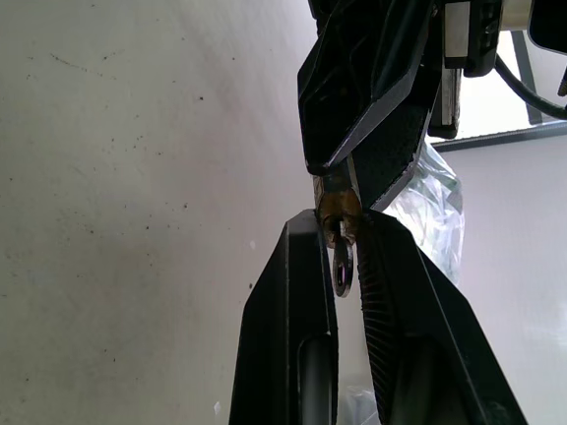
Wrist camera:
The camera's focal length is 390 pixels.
Q1. How far off is the small flat silvery metal key at (343, 266) from whoever took this picture?
A1. Approx. 0.084 meters

Q2. Give me the range from the camera to point (308, 312).
A2. Approx. 0.065 meters

Q3. What's the distance from my viewpoint to point (187, 172)?
A3. Approx. 0.210 meters

Q4. How far does the camera sit from point (125, 164)?
A4. Approx. 0.169 meters

Q5. So is point (212, 45) further from the camera than 0.57 meters, would you say? True or false?
A5. False

